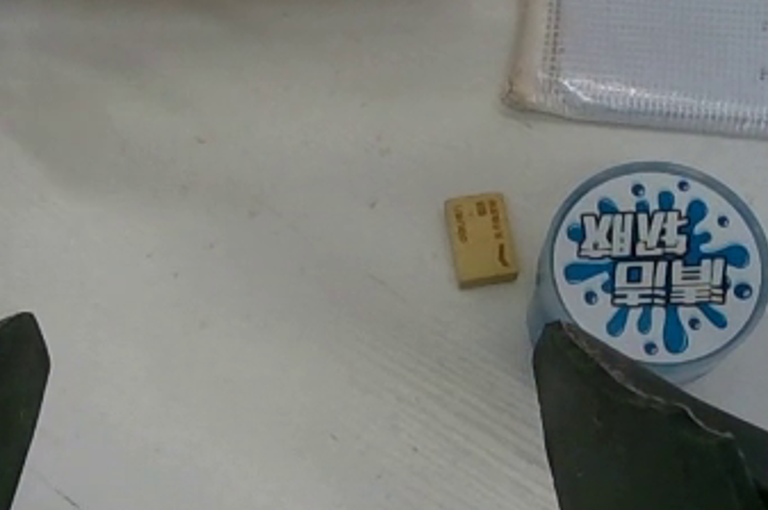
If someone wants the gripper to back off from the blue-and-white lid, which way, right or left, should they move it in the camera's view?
left
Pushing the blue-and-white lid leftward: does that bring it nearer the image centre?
yes
